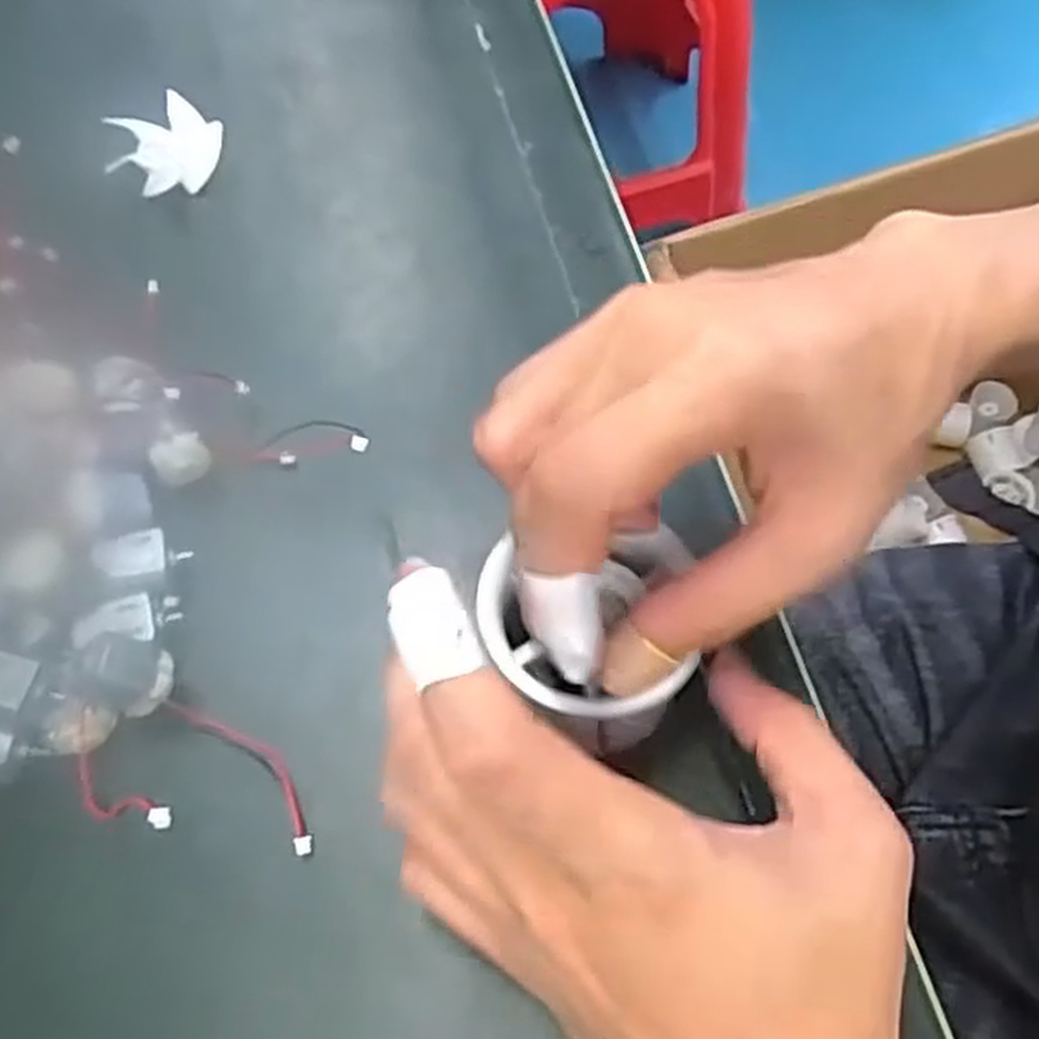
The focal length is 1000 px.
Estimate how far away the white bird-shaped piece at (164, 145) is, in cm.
37.0
